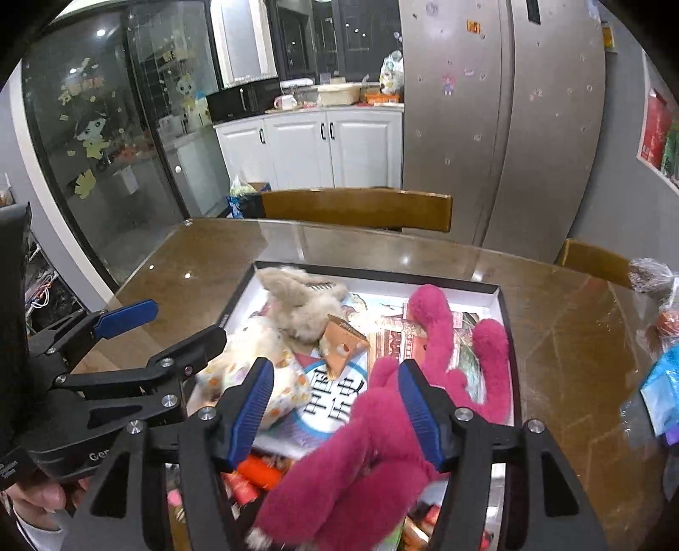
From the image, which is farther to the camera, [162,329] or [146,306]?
[162,329]

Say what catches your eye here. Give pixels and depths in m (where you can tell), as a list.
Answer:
- cream plush bunny [249, 360]
- beige furry hair clip [296, 296]: 0.244 m
- magenta plush toy [441, 351]: 0.214 m
- orange snack packet [342, 345]: 0.234 m
- black-rimmed box [503, 313]: 0.245 m

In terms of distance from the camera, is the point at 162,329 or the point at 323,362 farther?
the point at 162,329

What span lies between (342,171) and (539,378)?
1600 millimetres

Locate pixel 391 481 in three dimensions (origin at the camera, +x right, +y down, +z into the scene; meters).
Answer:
(0.032, 0.106, 0.116)

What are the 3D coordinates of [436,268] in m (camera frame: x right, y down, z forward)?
(0.144, -0.034, 0.348)

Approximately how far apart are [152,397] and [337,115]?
1607 mm

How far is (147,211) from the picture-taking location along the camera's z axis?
1.36 metres

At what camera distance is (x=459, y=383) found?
16.9 centimetres

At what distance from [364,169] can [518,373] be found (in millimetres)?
1550

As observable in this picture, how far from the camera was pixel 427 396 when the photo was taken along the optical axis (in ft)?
0.29

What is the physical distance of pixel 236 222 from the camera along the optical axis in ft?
1.61

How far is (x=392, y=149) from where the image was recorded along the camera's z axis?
52.59 inches

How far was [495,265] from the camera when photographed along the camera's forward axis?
1.126ft

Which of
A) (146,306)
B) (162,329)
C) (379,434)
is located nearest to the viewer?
(379,434)

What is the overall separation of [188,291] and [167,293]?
4.7cm

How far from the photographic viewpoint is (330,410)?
8.79 inches

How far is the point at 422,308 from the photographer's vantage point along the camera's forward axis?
0.26 meters
